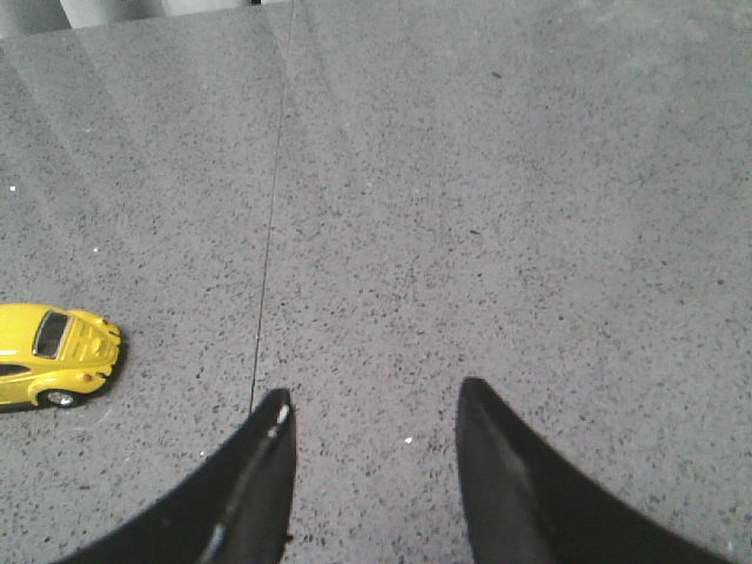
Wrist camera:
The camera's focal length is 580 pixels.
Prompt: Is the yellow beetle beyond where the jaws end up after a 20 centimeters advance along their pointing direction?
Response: No.

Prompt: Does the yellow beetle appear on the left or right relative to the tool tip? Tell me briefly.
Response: Confirmed: left.

